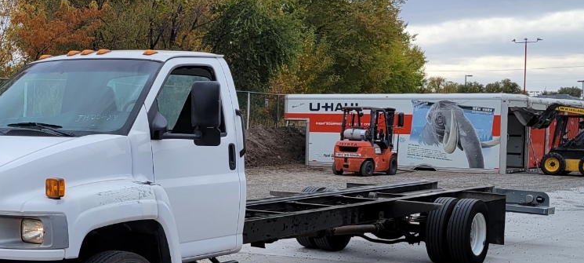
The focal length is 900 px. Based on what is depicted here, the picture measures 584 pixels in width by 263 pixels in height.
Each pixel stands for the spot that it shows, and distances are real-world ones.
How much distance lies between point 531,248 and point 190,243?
731 centimetres

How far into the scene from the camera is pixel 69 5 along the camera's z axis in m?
35.7

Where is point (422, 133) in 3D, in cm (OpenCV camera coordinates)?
(474, 10, 3426)

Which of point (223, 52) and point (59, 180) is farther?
point (223, 52)

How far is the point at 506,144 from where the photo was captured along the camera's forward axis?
33.8 m

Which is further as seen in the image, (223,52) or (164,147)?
(223,52)

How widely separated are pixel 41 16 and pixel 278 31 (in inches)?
449

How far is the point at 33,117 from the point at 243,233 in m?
2.10

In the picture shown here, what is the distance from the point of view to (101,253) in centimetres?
565

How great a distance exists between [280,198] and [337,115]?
24.7 meters

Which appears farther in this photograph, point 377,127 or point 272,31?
point 272,31

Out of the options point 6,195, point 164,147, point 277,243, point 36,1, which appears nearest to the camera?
point 6,195

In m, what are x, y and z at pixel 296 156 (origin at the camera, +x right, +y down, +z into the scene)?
(0.16, 1.00, 36.37)

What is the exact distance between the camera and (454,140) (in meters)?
33.7

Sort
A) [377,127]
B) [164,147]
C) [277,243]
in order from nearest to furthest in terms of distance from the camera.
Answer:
1. [164,147]
2. [277,243]
3. [377,127]

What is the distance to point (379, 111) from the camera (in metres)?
31.0

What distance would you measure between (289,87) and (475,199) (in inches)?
1871

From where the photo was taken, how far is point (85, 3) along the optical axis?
37.2 meters

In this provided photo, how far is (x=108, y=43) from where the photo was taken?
118 ft

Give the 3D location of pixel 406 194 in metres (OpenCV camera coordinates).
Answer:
(1.37, 0.77, 11.23)

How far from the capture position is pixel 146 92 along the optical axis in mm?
6253

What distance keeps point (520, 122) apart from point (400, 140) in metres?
4.27

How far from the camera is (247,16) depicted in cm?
4024
